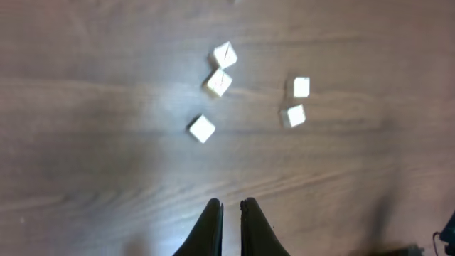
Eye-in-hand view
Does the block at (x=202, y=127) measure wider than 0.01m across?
Yes.
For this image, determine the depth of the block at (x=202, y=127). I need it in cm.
35.5cm from the camera.
